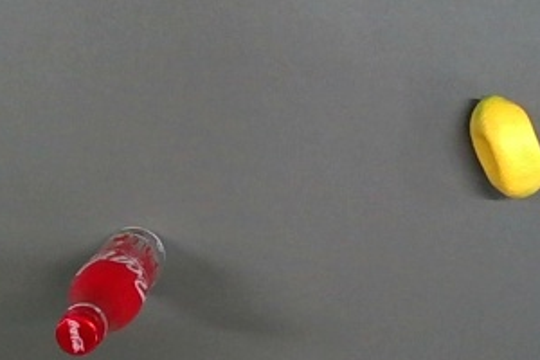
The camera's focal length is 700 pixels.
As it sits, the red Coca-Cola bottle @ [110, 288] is 0.192 m tall.
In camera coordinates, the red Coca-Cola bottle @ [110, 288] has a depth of 0.469 m.
